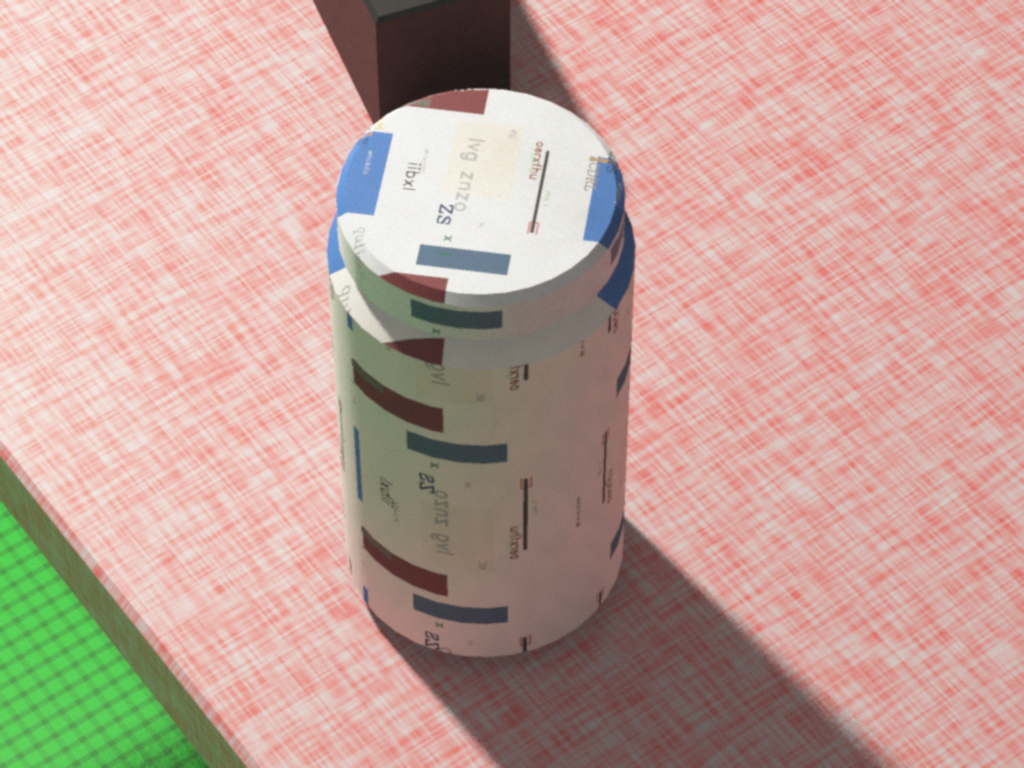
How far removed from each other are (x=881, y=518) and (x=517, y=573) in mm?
109

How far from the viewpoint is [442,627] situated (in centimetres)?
83.5

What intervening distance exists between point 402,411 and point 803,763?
139mm

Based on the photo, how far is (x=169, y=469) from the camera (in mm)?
884

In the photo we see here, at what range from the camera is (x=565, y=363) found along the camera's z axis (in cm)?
76.1

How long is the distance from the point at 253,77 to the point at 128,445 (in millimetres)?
131

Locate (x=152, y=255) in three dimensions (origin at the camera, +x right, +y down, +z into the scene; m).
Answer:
(-0.096, -0.034, 0.928)

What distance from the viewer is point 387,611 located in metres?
0.843

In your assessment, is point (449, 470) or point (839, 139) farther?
point (839, 139)

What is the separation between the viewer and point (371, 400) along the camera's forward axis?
2.557ft

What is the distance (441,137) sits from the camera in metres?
0.769

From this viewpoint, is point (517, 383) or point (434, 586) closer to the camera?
point (517, 383)

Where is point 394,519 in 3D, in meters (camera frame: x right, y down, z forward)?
(-0.027, 0.032, 0.809)

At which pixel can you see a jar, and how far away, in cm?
[482, 369], 75.4 cm

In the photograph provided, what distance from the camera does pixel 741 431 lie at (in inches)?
35.11

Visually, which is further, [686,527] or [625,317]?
[686,527]

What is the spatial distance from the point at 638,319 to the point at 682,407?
31 mm

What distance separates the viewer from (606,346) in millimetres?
770
